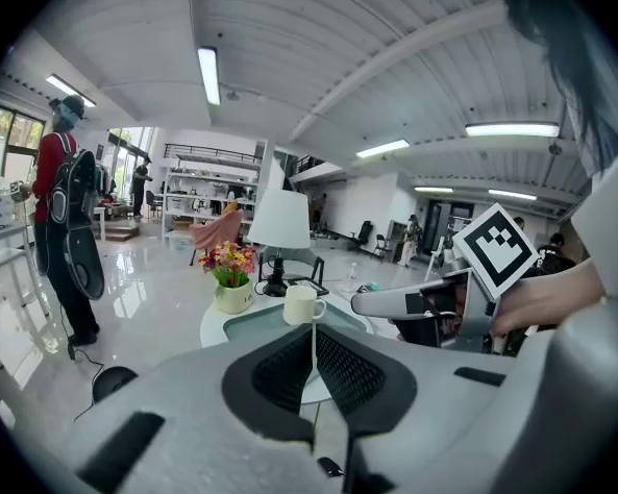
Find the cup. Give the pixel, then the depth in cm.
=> (302, 305), 37.8 centimeters
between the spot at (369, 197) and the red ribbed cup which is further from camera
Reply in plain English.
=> This image doesn't seem to have a red ribbed cup in it.
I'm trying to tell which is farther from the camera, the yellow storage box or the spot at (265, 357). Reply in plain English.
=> The camera can't see the yellow storage box from here.
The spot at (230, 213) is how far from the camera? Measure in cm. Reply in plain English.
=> In camera coordinates, the spot at (230, 213) has a depth of 198.8 centimeters.
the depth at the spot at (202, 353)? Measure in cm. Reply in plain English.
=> Along the camera's viewing axis, the spot at (202, 353) is 6.1 centimeters out.
